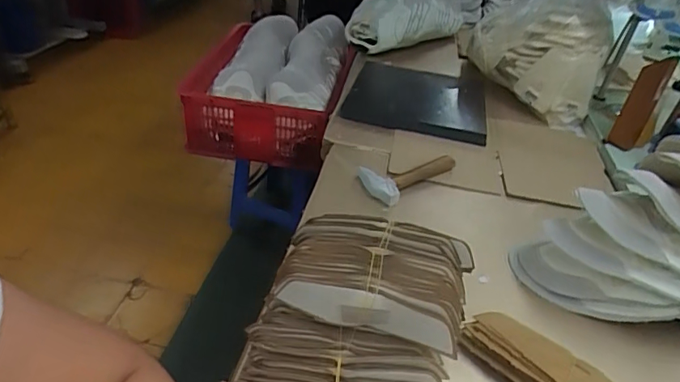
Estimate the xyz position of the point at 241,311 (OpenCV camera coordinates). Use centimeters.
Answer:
(-35.3, 43.2, 177.4)

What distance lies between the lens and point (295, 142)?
1325mm

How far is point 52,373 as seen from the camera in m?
0.269

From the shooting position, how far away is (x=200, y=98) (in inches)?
50.47

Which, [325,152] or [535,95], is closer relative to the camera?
[325,152]

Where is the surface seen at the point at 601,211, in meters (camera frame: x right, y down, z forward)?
(0.323, 0.025, 0.609)

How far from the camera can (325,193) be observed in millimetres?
918

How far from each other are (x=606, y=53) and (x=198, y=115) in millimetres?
983

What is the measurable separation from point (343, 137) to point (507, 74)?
19.64 inches

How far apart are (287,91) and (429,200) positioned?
2.147 ft

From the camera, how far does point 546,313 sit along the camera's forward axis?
2.123 ft

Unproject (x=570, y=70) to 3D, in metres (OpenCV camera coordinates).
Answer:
(0.490, -0.256, 1.052)

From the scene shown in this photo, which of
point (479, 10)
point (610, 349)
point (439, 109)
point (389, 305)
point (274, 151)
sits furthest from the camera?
point (479, 10)

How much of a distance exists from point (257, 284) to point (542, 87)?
1.137 m

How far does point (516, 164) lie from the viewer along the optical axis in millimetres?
947

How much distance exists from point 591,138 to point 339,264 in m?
0.813

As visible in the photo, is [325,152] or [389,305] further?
[325,152]

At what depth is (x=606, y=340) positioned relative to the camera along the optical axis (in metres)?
0.614

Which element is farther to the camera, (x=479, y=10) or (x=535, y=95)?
(x=479, y=10)

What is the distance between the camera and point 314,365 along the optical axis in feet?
1.571

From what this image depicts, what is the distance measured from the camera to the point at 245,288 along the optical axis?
175.7 cm

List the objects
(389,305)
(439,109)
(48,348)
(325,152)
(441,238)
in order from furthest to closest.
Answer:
(439,109) > (325,152) > (441,238) > (389,305) > (48,348)

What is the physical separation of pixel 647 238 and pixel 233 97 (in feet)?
3.311
